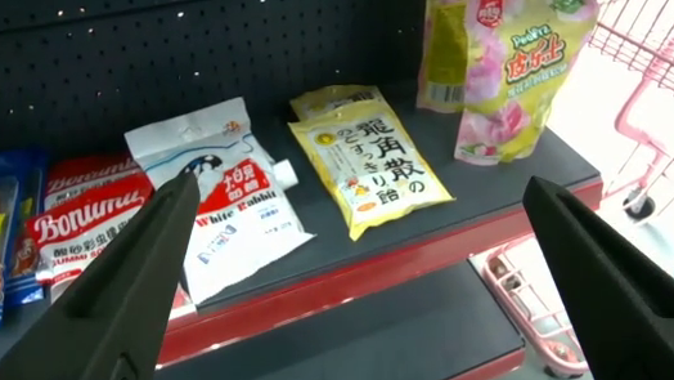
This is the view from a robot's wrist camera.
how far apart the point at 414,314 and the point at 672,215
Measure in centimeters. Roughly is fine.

74 centimeters

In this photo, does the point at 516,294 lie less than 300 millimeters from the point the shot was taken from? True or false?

false

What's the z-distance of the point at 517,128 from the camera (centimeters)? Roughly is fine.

50 centimeters

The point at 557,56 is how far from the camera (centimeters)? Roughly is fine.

48 centimeters

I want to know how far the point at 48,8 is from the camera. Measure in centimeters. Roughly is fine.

43 centimeters

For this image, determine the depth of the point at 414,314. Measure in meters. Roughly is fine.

0.80 meters

